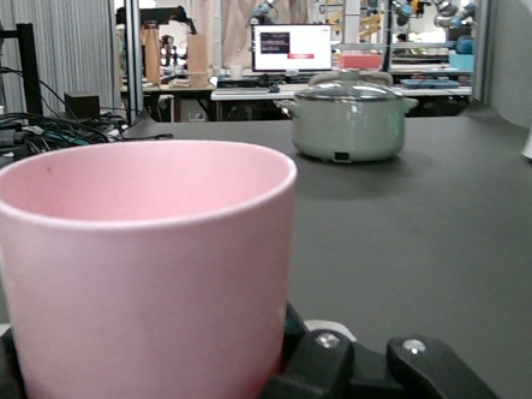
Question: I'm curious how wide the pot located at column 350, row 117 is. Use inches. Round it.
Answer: 9 in.

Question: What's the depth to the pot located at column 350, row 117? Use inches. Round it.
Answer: 37 in.

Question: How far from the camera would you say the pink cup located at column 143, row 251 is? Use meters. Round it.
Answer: 0.08 m.

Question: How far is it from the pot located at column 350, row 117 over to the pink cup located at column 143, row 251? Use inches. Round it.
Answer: 36 in.

